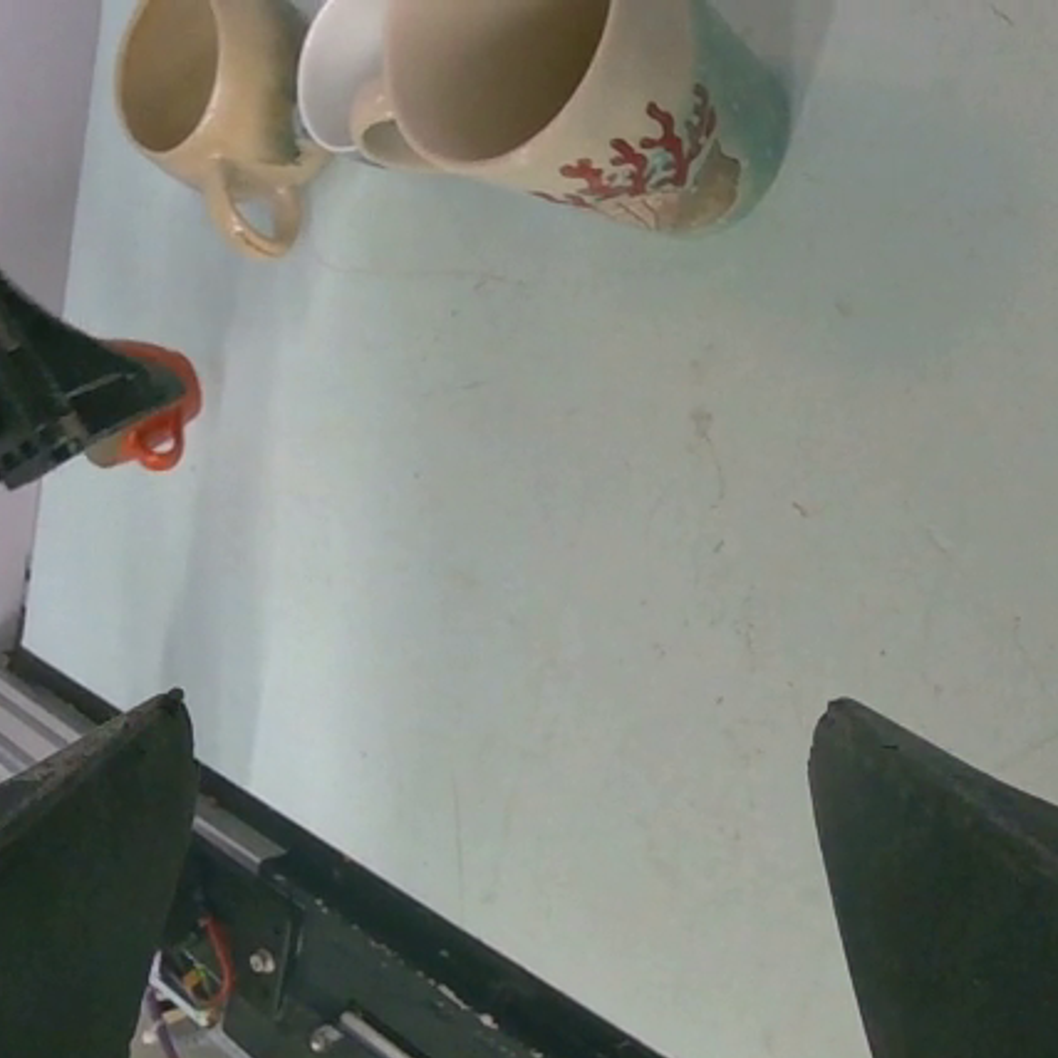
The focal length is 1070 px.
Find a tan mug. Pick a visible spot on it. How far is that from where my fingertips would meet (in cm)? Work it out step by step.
Where the fingertips would meet: at (500, 717), depth ≈ 14.9 cm
Tan mug: at (600, 105), depth ≈ 31.9 cm
Ahead = object depth - fingertip depth = 31.9 - 14.9 = 17.0 cm
Right of the fingertips ≈ 2.8 cm
Down from the fingertips ≈ -16.4 cm
Total distance = √(ahead² + right² + down²) = √(17.0² + 2.8² + (-16.4)²) = 23.8 cm
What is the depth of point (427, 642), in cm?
53.6
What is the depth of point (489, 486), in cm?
50.7
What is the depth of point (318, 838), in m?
0.595
